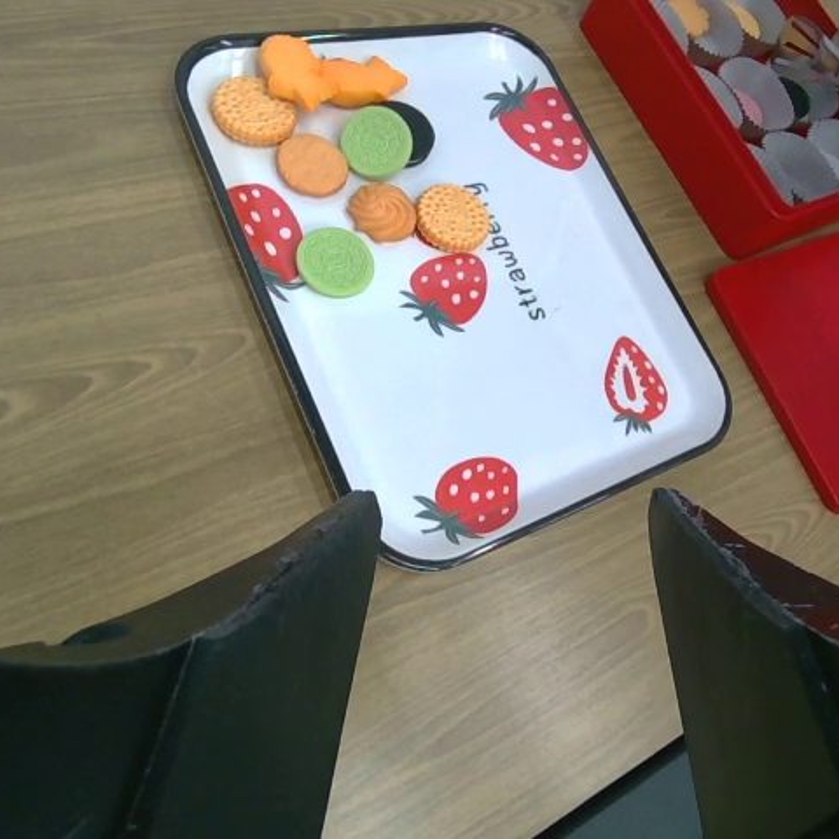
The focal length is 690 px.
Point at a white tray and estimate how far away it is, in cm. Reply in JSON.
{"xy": [549, 411], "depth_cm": 42.2}
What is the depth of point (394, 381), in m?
0.39
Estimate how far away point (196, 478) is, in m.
0.34
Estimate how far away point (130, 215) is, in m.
0.37
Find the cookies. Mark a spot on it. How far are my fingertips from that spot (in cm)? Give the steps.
Where the fingertips would meet: at (511, 506), depth ≈ 14.9 cm
Cookies: at (376, 144), depth ≈ 42.5 cm
Ahead = object depth - fingertip depth = 42.5 - 14.9 = 27.6 cm
Right of the fingertips ≈ -8.8 cm
Down from the fingertips ≈ -19.3 cm
Total distance = √(ahead² + right² + down²) = √(27.6² + (-8.8)² + (-19.3)²) = 34.8 cm
